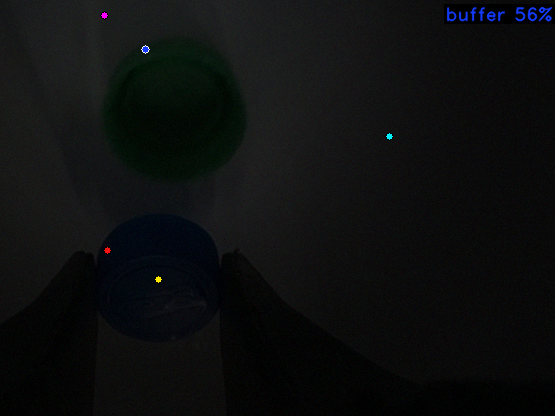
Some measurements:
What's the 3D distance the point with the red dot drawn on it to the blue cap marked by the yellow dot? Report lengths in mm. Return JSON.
{"estimate_mm": 13}
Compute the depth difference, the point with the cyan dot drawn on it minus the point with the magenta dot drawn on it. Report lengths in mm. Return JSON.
{"estimate_mm": 27}
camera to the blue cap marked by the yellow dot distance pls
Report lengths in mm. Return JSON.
{"estimate_mm": 133}
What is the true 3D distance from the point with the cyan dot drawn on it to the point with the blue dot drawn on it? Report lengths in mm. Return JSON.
{"estimate_mm": 61}
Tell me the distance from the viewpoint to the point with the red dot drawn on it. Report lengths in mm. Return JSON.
{"estimate_mm": 135}
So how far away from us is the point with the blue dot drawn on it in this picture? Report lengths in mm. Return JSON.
{"estimate_mm": 123}
